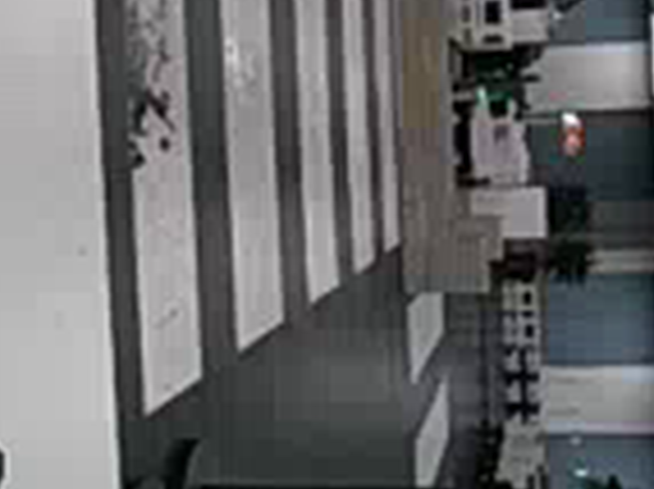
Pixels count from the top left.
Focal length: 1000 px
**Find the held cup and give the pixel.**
Not in the image.

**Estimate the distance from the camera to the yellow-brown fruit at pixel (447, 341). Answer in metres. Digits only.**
Not visible.

**Give a pixel on the striped floor, and its distance along the optical axis in metres.**
(240, 75), 3.33 m

